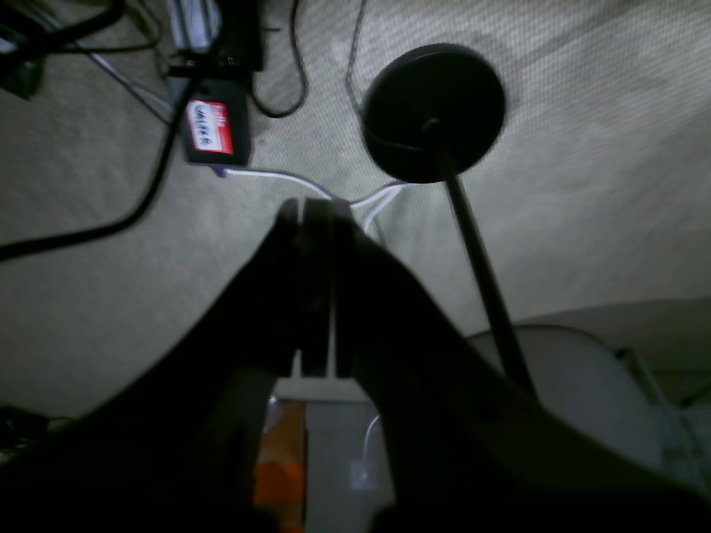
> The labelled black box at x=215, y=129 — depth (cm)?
It's about 55.2 cm away.
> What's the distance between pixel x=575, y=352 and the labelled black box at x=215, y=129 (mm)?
About 1011 mm, straight-line.
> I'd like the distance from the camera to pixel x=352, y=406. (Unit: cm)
I'd estimate 139.4 cm.
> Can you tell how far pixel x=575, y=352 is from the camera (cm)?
About 108.5 cm from the camera.
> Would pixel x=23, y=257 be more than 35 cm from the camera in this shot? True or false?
true
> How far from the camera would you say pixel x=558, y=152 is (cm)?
It's 71.5 cm away.
